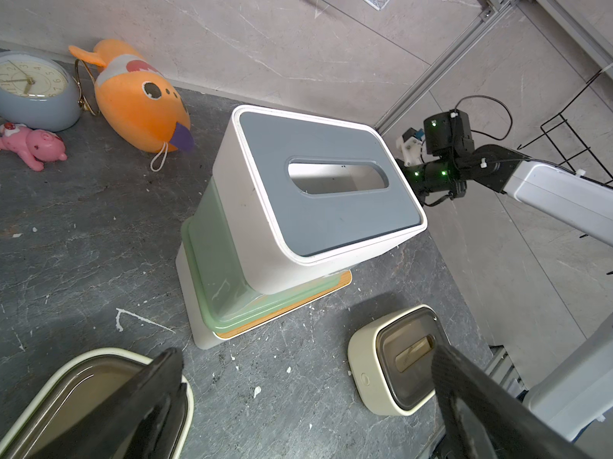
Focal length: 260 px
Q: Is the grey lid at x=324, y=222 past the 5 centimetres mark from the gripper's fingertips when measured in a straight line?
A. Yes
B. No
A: A.
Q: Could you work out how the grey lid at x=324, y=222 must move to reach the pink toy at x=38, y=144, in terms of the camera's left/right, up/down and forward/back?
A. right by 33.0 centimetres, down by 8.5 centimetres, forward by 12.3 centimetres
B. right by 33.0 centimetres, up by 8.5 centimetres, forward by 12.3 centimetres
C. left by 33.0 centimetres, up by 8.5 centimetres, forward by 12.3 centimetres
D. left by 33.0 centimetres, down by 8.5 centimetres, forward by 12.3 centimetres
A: C.
